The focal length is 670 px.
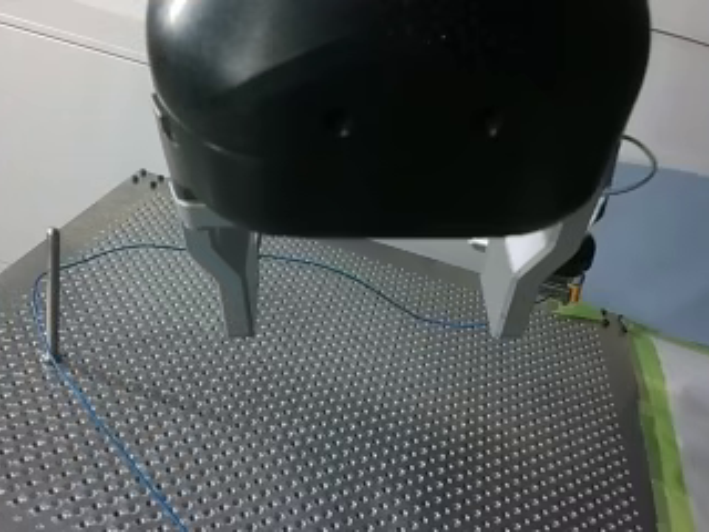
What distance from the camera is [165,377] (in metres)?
0.710

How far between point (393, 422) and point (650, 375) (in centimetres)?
42.8

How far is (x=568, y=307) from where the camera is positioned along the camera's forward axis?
1.068 meters

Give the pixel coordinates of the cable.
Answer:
(105, 428)

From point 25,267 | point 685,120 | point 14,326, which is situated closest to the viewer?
point 14,326

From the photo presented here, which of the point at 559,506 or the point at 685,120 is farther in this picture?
the point at 685,120

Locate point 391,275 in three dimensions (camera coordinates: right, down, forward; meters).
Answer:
(0.055, 0.015, 1.015)

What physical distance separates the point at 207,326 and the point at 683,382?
668 millimetres

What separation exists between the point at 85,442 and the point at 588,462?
1.767 feet

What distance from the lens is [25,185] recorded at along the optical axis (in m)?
1.729

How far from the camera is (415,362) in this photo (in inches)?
33.25

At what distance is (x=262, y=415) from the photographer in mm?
699

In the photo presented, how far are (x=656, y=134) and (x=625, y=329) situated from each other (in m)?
0.461

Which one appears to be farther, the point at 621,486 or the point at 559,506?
the point at 621,486

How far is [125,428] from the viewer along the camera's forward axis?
63.7 centimetres

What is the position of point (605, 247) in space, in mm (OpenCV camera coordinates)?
(417, -31, 1144)

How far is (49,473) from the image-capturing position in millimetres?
574

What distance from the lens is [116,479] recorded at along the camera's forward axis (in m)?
0.586

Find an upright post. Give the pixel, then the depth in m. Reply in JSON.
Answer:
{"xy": [52, 293], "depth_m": 0.648}
